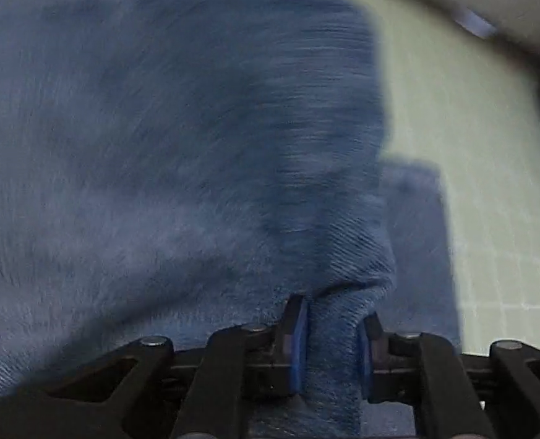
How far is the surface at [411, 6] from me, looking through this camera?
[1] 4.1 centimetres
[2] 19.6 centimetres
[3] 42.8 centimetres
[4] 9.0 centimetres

[3] 42.8 centimetres

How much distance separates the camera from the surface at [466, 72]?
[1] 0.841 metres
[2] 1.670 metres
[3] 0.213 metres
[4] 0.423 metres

[4] 0.423 metres

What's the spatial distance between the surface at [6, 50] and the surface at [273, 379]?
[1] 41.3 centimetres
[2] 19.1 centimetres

[2] 19.1 centimetres

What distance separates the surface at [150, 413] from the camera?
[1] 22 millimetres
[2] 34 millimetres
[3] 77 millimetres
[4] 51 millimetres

[3] 77 millimetres

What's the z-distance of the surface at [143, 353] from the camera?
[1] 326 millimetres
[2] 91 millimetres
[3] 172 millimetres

[2] 91 millimetres

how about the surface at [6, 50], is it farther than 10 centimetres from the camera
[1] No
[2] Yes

[2] Yes

